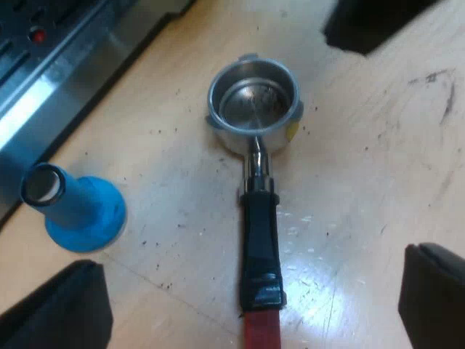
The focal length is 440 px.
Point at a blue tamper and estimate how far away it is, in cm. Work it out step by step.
Position in the image: (80, 211)
Endpoints: (61, 247), (81, 177)
Size in the image = √((81 − 61)² + (247 − 177)²) = 73 px
Physical size ≈ 4.6 cm
Depth = focal length × physical size / size in the image = 440 × 4.6 / 73 = 27.7 cm
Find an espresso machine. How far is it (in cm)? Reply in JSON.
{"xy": [66, 66], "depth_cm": 27.6}
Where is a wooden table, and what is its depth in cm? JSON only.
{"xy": [378, 160], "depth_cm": 30.5}
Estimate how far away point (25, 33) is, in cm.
27.8
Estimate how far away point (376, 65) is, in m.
0.331
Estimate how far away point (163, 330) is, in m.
0.270
